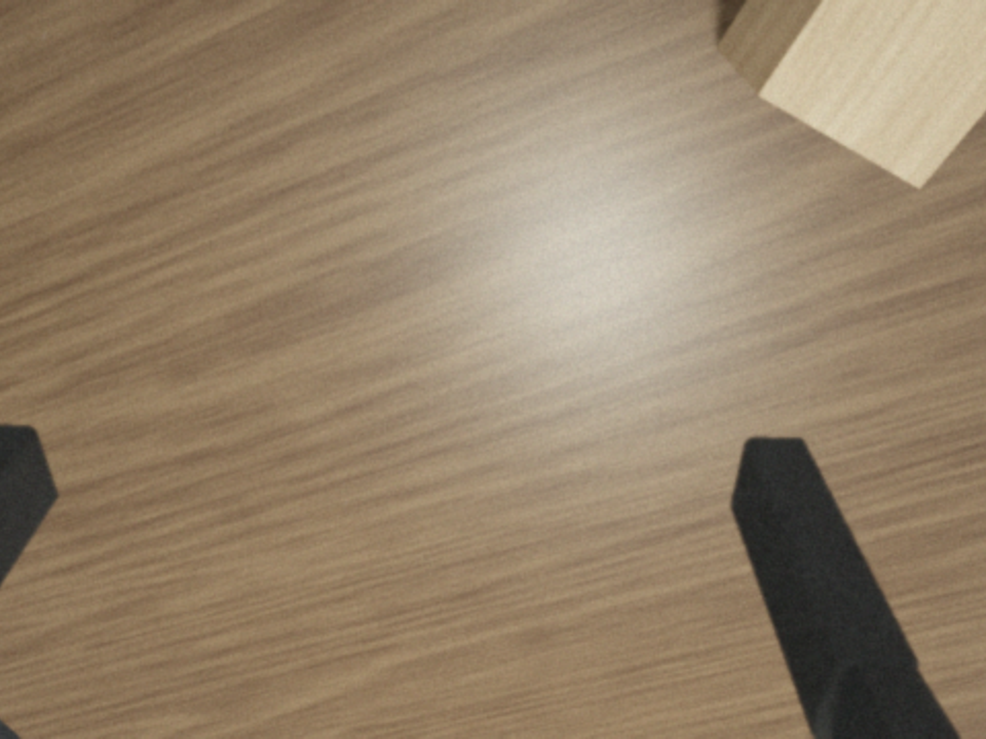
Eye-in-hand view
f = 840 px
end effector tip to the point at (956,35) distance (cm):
16.1
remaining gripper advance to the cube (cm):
11.4
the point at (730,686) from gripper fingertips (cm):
32.6
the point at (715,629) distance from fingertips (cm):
29.3
